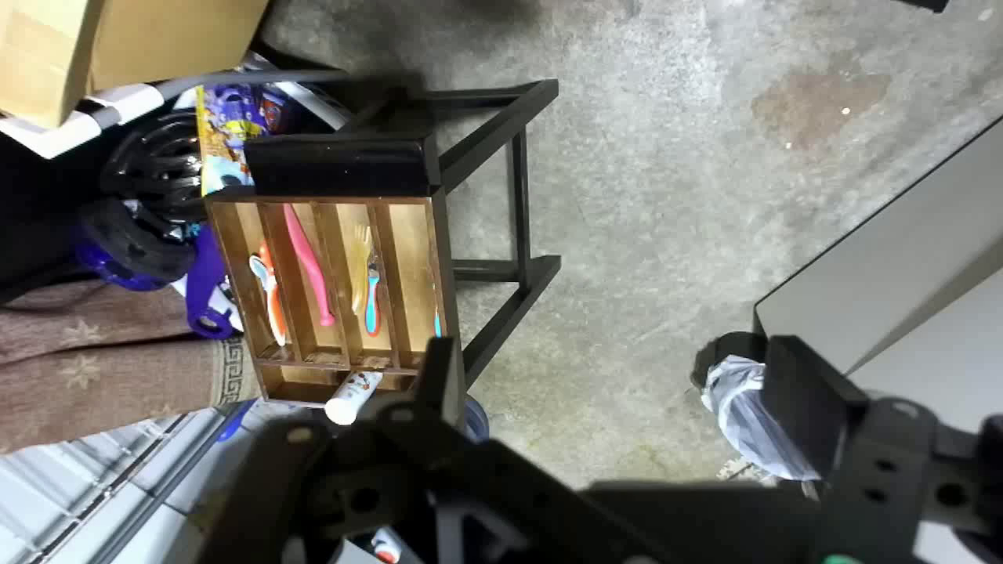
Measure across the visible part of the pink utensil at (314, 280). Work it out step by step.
Physical span ~ 17.3 cm
Opposite edges: (287, 203), (330, 324)
Span in the image = sqrt((330 - 287)**2 + (324 - 203)**2) = 128 px
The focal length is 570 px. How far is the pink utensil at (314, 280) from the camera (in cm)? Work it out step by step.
Depth = focal length * physical span / span in the image = 570 * 17.3 / 128 = 77.0 cm
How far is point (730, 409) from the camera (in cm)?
127.7
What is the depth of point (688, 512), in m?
0.090
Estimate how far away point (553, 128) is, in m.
1.297
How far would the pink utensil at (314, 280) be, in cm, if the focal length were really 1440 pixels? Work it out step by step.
Depth = focal length * physical span / span in the image = 1440 * 17.3 / 128 = 194.6 cm
